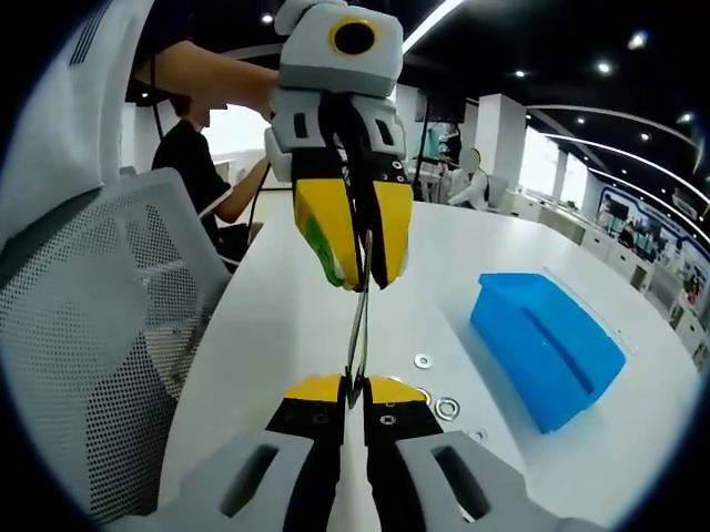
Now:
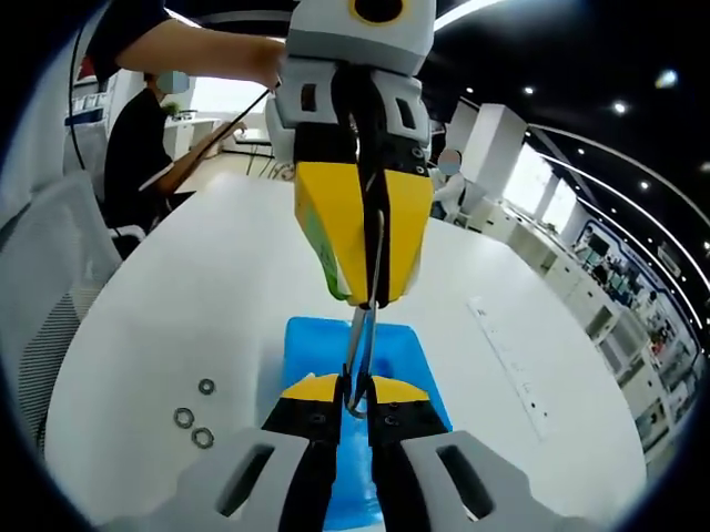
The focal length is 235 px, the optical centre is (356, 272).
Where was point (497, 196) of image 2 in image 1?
[516, 185]
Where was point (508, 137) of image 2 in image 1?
[511, 125]
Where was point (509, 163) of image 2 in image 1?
[518, 149]
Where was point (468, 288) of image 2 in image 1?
[540, 258]
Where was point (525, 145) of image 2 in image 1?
[528, 129]
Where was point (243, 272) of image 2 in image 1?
hidden
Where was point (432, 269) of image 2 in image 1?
[510, 248]
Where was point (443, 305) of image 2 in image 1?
[533, 271]
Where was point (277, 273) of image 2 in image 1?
[411, 262]
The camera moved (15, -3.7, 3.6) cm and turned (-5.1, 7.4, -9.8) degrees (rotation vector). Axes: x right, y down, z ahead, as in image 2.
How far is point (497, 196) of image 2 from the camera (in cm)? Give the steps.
In image 1: (516, 185)
Lens distortion: too large to triangulate
Depth ≈ 372.3 cm
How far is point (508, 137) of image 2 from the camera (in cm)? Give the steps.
In image 1: (511, 125)
Lens distortion: too large to triangulate
Depth ≈ 304.7 cm
